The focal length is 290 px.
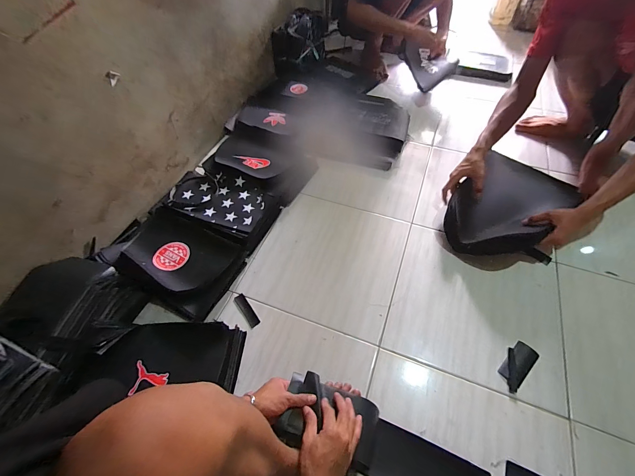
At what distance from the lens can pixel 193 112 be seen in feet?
3.253

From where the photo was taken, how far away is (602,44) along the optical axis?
31.17 inches

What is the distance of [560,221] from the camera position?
73.9 centimetres

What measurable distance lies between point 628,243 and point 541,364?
50.5 cm

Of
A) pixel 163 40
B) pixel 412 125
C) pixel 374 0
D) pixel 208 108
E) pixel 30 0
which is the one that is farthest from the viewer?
pixel 374 0

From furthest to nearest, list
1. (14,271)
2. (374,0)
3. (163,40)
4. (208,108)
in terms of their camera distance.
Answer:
(374,0), (208,108), (163,40), (14,271)

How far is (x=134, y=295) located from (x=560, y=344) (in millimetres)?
1010

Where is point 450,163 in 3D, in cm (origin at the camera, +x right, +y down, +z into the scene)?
(47.5, -26.7, 104.4)

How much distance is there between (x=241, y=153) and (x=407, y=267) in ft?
2.195

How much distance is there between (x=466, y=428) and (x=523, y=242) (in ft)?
1.543

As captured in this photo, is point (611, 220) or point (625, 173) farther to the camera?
point (611, 220)

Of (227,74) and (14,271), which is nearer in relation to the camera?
(14,271)

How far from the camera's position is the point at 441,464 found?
563 mm

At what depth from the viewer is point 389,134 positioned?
106.6cm

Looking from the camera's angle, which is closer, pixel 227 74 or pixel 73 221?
pixel 73 221

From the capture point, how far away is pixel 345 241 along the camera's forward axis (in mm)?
873

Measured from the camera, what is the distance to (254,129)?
3.500ft

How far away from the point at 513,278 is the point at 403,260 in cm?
29.1

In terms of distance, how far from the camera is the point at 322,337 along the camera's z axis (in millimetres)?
705

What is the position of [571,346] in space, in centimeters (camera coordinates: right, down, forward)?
(58.8, 25.0, 67.9)

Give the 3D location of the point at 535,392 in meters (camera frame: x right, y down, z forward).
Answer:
(0.467, 0.329, 0.625)

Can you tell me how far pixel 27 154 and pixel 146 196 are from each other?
0.313 meters

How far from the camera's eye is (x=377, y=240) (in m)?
0.870
